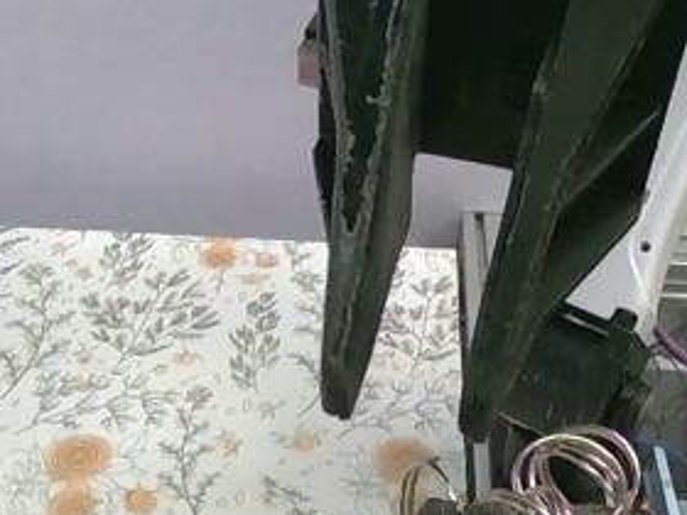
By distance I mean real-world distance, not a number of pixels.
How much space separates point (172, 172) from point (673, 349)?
43.1 cm

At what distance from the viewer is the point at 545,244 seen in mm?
150

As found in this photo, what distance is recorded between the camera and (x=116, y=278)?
758 mm

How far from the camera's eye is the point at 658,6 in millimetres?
148

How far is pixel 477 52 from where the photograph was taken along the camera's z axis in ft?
0.637

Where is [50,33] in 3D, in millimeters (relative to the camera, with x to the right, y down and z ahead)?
(-213, -162, 772)

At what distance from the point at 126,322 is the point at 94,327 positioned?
0.072 feet

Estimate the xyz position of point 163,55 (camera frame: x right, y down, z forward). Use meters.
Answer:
(-0.133, -0.150, 0.776)

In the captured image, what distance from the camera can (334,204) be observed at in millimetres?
157

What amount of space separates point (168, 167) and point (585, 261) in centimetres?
67.4

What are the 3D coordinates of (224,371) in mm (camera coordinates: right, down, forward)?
(-81, 80, 672)

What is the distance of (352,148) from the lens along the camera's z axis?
15.5 centimetres

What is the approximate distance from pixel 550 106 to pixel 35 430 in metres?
0.546

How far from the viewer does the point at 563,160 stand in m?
0.148

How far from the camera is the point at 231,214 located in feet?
2.790

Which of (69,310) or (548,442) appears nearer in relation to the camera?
(548,442)

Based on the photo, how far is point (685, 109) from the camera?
481 millimetres

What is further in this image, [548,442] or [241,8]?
[241,8]

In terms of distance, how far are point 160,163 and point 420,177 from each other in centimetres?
21.4

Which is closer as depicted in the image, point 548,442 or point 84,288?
point 548,442

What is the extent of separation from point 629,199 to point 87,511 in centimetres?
46.2
